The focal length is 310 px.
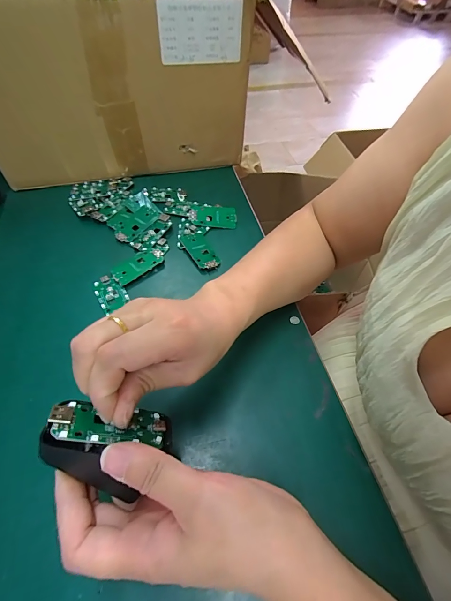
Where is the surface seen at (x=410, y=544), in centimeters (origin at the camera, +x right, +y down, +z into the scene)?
(13.5, 17.8, 22.5)

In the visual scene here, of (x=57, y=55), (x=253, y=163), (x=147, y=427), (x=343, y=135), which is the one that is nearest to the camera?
(x=147, y=427)

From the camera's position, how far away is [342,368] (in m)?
0.310

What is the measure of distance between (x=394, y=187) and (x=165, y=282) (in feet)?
0.806

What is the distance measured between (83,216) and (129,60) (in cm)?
19.6

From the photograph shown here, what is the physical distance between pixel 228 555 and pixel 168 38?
47.8 cm

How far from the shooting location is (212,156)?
48.7cm

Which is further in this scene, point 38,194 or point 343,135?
point 343,135

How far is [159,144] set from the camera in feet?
1.487

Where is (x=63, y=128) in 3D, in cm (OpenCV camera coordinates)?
(-21.8, -23.1, 41.3)

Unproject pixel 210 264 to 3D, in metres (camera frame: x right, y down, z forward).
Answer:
(-0.018, -0.043, 0.369)

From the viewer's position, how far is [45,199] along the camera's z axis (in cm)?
45.8

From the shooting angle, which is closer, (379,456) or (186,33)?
(379,456)

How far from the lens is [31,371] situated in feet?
0.955

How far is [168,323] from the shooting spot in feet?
0.582

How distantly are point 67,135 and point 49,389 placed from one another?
1.118ft

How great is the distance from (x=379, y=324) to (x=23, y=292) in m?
0.357

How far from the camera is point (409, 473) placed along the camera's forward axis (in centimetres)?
19.5

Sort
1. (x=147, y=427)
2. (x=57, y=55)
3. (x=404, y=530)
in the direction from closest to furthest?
(x=147, y=427)
(x=404, y=530)
(x=57, y=55)

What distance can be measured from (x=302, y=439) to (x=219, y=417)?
73 millimetres

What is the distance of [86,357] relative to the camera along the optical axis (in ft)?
0.542

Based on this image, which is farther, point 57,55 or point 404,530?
point 57,55

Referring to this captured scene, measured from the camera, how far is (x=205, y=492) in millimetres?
137
